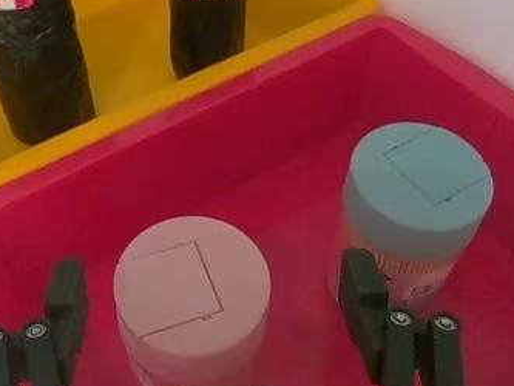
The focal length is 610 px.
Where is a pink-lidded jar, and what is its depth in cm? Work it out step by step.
Location: (190, 300)
Endpoints: (117, 311), (269, 299)
Size in pixels = √((269 - 117)² + (311 - 299)²) = 152 px
Real size ≈ 4.5 cm
Distance = focal length · real size / size in pixels = 610 · 4.5 / 152 = 18.1 cm
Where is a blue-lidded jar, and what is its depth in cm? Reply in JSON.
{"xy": [417, 192], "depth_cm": 20.4}
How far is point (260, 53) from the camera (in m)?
0.277
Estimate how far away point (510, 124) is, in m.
0.246
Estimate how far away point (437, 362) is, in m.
0.139
